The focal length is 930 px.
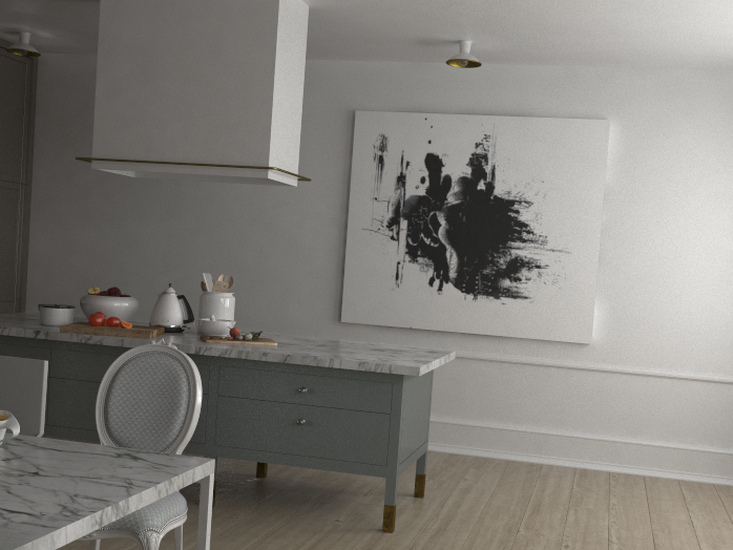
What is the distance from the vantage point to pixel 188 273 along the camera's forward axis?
6.15 m

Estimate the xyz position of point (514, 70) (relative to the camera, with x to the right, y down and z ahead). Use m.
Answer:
(0.89, -1.22, 5.61)

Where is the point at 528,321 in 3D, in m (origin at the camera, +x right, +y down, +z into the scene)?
(0.97, 0.28, 5.54)

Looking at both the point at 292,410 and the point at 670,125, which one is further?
the point at 670,125

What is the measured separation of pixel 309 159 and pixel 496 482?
235 cm

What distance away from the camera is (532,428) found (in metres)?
5.57

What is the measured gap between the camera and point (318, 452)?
3965mm

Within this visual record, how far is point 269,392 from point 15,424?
5.44ft

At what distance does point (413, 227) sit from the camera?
5723mm

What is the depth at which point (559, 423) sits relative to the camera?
5.53m

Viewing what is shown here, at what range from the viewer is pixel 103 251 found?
6.31 m

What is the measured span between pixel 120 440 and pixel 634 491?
3.02 metres

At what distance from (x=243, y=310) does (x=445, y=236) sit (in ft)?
4.63

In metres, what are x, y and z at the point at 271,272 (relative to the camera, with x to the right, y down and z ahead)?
(-0.61, -0.01, 6.00)

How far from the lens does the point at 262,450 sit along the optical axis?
404 centimetres

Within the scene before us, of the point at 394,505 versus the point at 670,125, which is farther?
the point at 670,125

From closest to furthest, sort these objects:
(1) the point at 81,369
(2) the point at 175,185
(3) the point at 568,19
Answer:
(1) the point at 81,369
(3) the point at 568,19
(2) the point at 175,185

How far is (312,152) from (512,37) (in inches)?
61.4

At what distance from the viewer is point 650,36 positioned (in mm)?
4710

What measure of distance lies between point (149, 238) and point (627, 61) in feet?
10.5

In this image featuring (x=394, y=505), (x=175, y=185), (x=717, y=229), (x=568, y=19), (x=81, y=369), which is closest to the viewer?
(x=394, y=505)

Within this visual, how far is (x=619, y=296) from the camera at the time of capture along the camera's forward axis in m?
5.44
